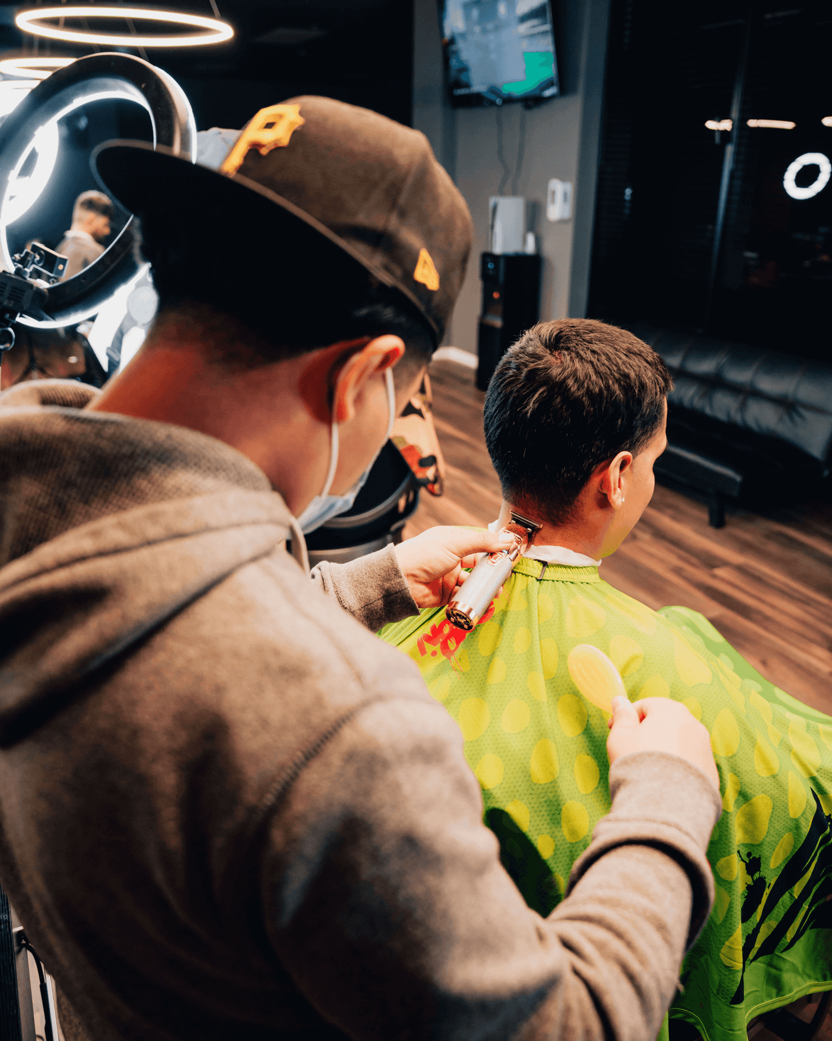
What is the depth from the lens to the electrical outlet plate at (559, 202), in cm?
542.2
